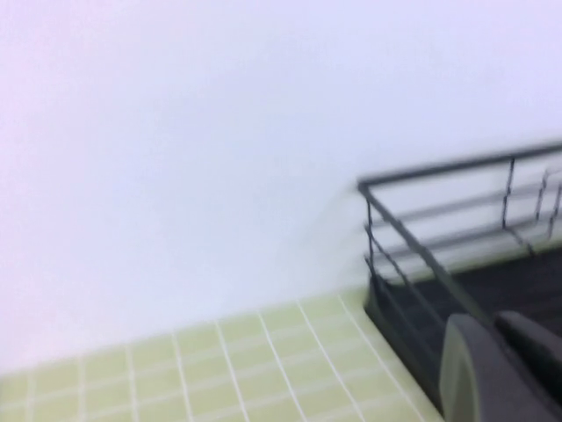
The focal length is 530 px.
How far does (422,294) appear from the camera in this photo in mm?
578

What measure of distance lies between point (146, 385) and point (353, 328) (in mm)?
214

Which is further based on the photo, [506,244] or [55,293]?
[506,244]

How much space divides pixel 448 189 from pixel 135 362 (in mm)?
372

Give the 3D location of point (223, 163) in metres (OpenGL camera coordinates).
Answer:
(-0.050, 0.050, -0.480)

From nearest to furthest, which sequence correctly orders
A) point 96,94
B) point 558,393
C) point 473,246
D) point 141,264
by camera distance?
point 558,393, point 96,94, point 141,264, point 473,246

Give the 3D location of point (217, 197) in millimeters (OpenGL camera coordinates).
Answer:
(-57, 20, -496)

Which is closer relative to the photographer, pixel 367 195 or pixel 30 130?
pixel 30 130

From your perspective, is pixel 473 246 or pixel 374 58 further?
pixel 473 246

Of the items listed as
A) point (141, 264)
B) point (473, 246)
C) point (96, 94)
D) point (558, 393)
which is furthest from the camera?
point (473, 246)

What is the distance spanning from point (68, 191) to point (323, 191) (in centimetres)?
23.5

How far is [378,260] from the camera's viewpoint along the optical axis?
1.955ft

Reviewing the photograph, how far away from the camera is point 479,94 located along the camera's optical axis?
20.38 inches

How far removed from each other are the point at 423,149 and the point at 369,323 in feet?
0.623

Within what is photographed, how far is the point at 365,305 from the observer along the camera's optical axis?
0.584 m

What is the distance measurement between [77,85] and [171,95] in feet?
0.239

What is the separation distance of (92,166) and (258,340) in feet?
0.782

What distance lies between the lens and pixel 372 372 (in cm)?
50.4

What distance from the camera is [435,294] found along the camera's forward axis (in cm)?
57.8

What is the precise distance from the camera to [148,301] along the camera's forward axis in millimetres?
535

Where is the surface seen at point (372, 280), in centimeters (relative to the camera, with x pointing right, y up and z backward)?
(10.4, -6.9, -58.6)

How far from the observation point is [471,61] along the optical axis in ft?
1.632

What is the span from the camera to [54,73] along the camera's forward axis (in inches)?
16.35
